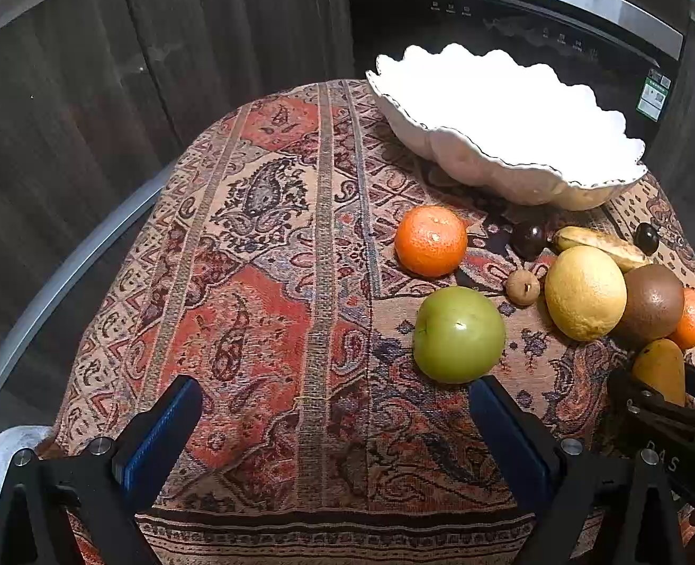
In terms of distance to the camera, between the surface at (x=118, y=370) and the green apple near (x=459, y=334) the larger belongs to the surface at (x=118, y=370).
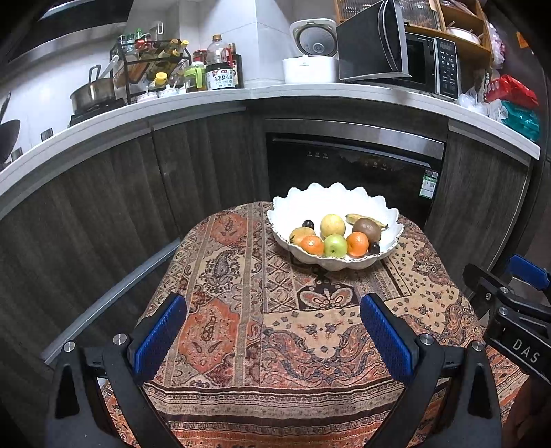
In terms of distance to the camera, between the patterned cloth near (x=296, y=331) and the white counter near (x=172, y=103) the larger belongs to the white counter.
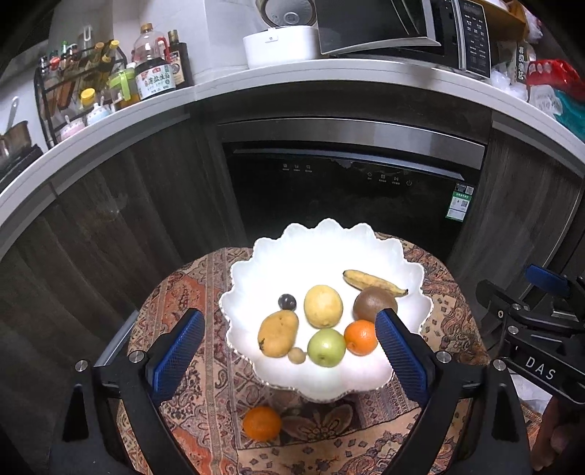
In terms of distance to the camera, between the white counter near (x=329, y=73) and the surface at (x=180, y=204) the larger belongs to the surface at (x=180, y=204).
